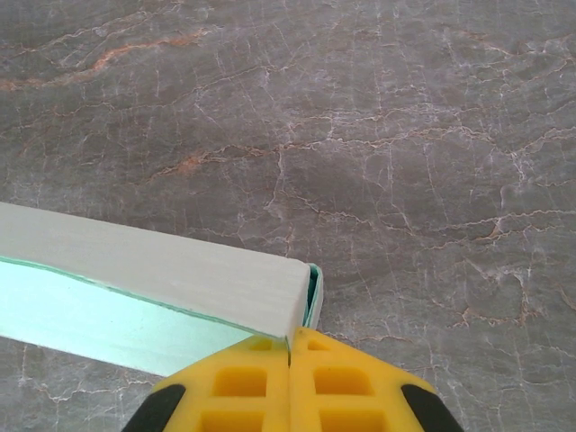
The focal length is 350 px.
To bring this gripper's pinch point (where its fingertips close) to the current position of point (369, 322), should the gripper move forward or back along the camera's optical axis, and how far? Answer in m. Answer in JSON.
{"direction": "forward", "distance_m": 0.107}

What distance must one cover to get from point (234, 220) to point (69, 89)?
0.543 feet

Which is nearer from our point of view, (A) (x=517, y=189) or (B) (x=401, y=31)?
(A) (x=517, y=189)

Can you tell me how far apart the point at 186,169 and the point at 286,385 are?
19.4cm

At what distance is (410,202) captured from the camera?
0.707 feet

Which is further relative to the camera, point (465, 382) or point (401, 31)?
point (401, 31)

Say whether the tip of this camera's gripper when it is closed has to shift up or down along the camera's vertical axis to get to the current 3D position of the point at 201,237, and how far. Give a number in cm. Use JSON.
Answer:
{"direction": "up", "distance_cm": 2.0}

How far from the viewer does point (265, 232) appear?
8.63 inches

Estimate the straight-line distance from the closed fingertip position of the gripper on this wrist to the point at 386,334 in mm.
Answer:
123

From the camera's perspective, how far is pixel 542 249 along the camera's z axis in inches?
7.94

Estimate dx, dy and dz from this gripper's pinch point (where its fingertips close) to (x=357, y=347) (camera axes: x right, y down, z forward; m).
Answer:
(0.037, 0.041, 0.105)

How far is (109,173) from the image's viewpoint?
0.240m

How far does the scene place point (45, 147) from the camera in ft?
0.818

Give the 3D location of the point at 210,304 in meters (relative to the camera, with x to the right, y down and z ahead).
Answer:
(-0.019, 0.021, 0.082)

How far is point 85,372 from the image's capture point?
0.683 ft

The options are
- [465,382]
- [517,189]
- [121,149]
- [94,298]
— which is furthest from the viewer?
[121,149]

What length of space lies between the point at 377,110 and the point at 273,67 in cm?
7.9

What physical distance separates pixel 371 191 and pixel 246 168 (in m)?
0.082

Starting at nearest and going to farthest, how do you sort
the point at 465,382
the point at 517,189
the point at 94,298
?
the point at 94,298 → the point at 465,382 → the point at 517,189

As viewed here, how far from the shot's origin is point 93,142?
0.809 feet

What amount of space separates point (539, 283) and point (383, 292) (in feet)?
0.287

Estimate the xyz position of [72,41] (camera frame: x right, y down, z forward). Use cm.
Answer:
(-17.0, -13.3, 27.0)

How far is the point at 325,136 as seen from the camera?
0.231 m

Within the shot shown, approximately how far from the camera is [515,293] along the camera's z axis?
197 mm

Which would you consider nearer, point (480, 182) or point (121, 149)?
point (480, 182)

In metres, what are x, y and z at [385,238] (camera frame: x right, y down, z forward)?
(0.057, 0.015, 0.212)

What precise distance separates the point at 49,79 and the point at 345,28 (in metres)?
0.225
